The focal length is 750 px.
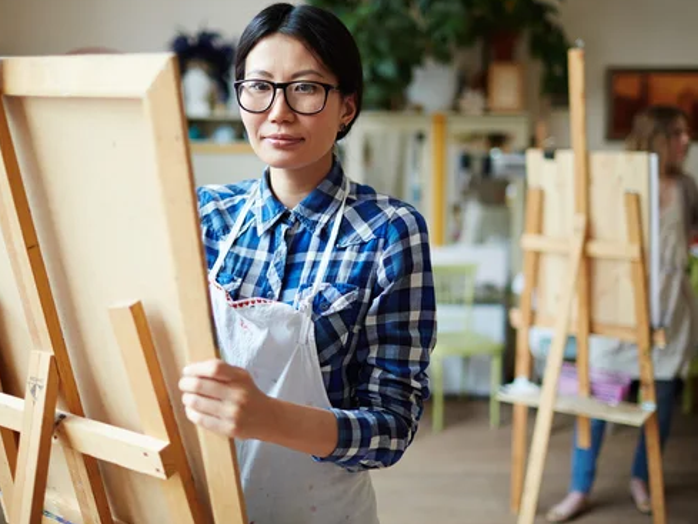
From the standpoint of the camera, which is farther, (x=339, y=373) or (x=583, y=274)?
(x=583, y=274)

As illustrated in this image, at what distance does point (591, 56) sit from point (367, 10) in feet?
5.10

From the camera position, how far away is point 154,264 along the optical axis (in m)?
0.75

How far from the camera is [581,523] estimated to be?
2684 millimetres

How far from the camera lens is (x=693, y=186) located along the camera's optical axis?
110 inches

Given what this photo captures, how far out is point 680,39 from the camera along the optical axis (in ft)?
14.5

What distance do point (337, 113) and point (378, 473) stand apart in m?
2.31

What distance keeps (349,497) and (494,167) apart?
10.8 feet

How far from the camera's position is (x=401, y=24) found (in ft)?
11.9

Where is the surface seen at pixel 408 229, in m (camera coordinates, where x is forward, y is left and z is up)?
(0.97, -0.08, 0.04)

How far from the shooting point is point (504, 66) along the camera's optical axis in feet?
13.4

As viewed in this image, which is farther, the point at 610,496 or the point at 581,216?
the point at 610,496

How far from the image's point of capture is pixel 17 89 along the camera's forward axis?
78 centimetres

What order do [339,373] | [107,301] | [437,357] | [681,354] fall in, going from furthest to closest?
[437,357]
[681,354]
[339,373]
[107,301]

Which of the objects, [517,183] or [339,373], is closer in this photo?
[339,373]

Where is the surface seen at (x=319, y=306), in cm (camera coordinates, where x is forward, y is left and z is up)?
(96, 4, -6)

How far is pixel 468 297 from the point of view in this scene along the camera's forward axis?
12.1 ft

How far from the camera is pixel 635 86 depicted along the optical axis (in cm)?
443

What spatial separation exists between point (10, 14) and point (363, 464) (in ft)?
13.9

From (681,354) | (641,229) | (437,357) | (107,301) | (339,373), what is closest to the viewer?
(107,301)

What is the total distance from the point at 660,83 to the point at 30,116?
4.33m

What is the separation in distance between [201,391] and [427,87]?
353 centimetres

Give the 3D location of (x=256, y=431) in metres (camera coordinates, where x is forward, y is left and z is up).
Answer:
(0.75, 0.09, -0.17)
